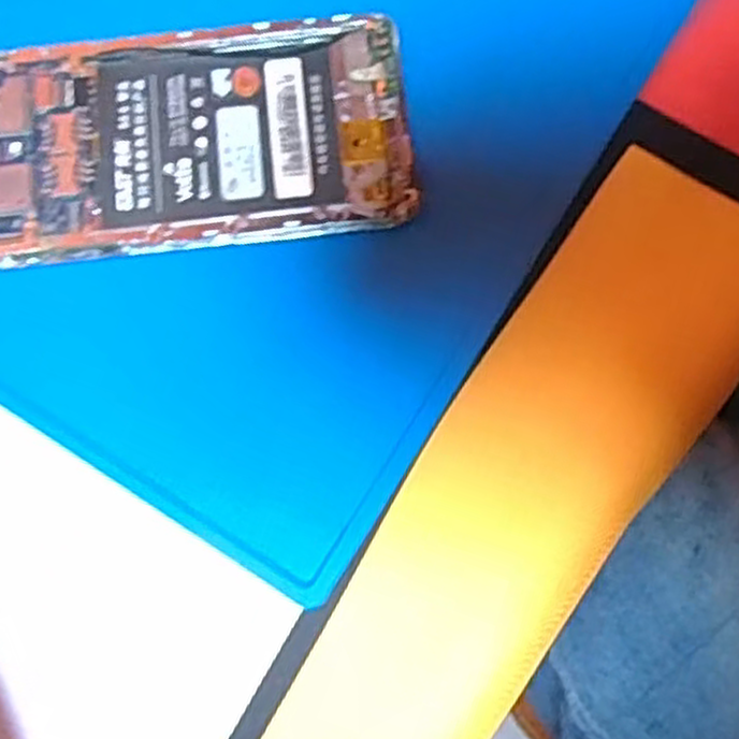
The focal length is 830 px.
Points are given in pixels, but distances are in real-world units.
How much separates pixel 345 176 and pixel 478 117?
0.154 ft

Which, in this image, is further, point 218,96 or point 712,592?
point 712,592

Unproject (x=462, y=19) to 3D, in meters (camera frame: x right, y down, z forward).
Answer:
(0.030, -0.112, 0.263)

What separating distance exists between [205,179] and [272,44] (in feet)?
0.158

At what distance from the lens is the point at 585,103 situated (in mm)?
259

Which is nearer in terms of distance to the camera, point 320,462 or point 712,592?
point 320,462

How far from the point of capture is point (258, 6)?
0.266m

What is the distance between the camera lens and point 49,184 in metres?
0.246

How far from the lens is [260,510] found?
236 mm

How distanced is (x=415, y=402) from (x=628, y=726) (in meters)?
0.240

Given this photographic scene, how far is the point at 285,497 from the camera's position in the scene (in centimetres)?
23.8

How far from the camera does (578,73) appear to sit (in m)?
0.262

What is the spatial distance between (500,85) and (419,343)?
0.087m

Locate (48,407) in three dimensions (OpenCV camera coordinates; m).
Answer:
(-0.092, 0.011, 0.241)

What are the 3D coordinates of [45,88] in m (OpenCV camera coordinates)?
(-0.099, -0.086, 0.253)

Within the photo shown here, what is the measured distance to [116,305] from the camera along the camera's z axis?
249 mm

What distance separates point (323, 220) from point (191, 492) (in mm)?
87

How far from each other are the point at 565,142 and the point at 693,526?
0.207m

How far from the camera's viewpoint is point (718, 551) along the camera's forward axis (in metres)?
0.374

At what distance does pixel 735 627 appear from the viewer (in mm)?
370
